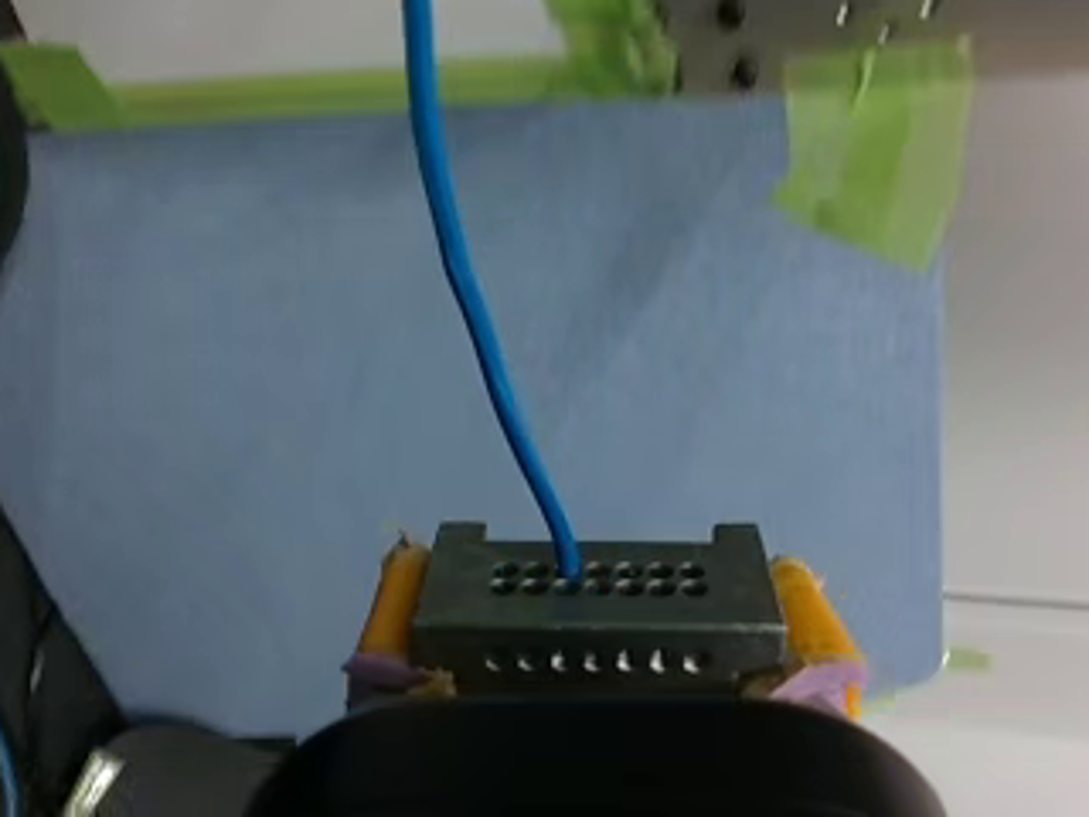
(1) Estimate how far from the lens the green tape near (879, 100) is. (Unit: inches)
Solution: The green tape near (879, 100) appears at a camera distance of 16.4 inches.
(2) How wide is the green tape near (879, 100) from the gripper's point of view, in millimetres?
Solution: For the green tape near (879, 100), the width is 69 millimetres.
